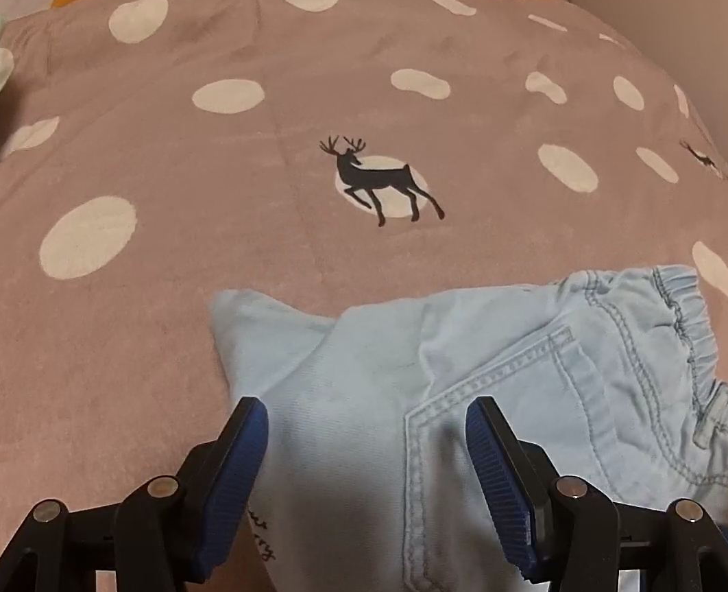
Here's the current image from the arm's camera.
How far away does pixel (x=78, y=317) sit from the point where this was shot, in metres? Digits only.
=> 0.185
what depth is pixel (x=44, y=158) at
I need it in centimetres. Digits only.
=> 25.6
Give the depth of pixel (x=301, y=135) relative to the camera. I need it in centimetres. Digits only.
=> 31.8
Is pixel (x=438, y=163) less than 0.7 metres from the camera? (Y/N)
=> Y.
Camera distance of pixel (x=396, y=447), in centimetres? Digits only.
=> 13.2
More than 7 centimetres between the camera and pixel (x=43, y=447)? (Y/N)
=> Y.
